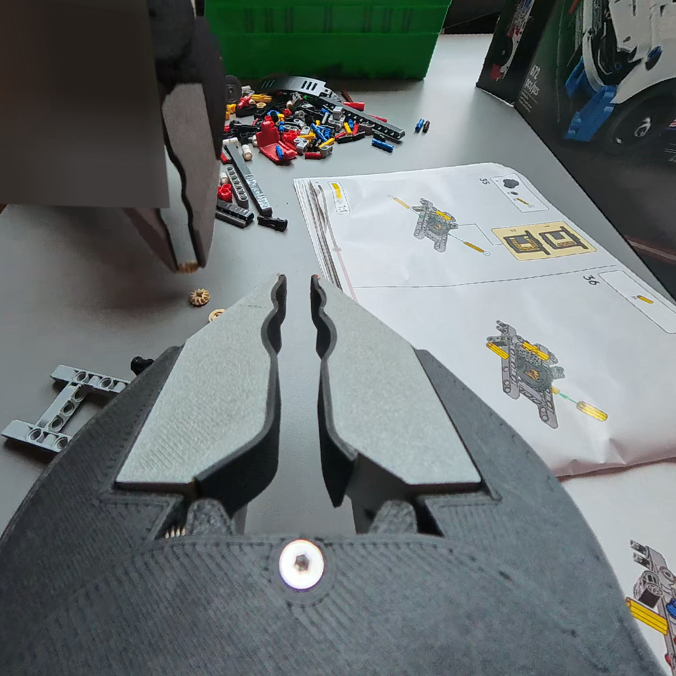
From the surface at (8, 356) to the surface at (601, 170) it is 45 centimetres.
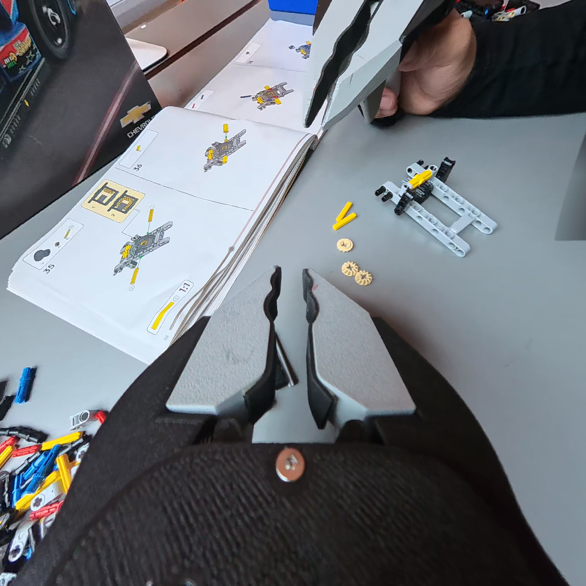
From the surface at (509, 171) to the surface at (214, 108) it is 33 centimetres.
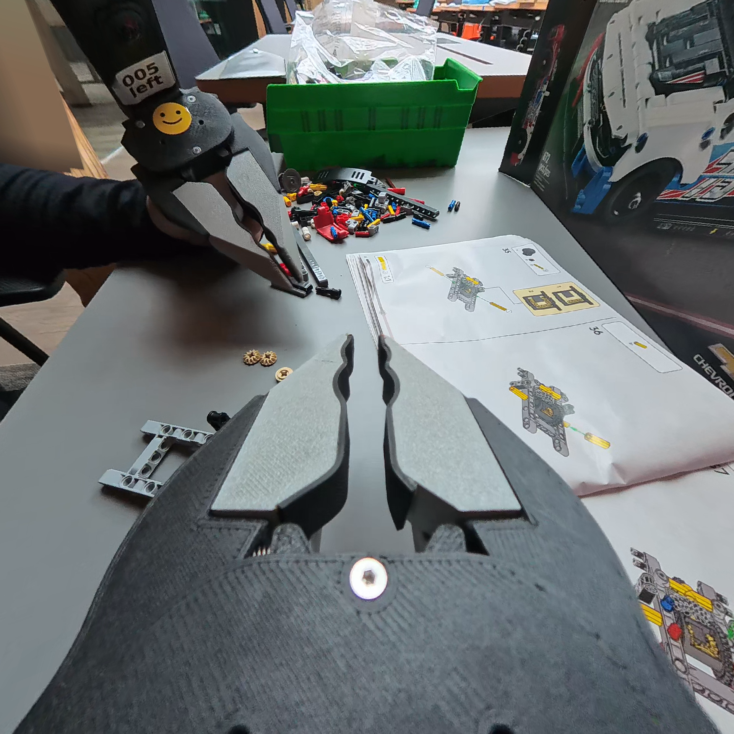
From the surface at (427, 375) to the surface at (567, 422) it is 13 centimetres.
